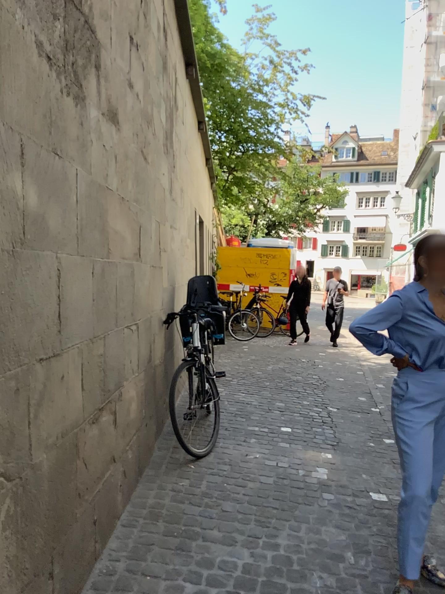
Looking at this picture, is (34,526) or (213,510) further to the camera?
(213,510)

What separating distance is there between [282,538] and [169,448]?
52.9 inches

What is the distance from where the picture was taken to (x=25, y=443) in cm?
152

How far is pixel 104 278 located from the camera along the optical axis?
92.0 inches

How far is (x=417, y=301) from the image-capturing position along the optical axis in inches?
84.5

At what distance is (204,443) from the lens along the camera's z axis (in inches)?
149

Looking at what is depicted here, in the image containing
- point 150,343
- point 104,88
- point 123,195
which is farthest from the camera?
point 150,343

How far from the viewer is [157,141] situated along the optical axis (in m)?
3.94

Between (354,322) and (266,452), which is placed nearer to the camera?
(354,322)

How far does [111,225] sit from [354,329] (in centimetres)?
128

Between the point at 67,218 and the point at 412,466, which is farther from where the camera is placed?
the point at 412,466

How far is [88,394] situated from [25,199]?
0.93m

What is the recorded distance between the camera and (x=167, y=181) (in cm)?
448

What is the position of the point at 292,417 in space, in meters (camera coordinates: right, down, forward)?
(0.66, 1.17, 4.73)

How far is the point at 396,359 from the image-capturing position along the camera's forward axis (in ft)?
7.30

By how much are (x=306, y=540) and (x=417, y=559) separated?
57cm

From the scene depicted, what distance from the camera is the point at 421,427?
2115mm

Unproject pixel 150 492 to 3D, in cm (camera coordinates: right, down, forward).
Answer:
(-43, 115, 288)

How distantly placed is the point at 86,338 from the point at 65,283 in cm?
32

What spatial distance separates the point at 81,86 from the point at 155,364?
7.82 ft

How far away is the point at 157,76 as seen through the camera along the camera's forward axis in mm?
3908

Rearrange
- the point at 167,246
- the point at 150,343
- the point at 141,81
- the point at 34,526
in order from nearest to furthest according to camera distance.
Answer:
1. the point at 34,526
2. the point at 141,81
3. the point at 150,343
4. the point at 167,246

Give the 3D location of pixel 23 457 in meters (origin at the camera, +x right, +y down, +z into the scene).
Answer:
(-0.61, 0.49, 1.50)
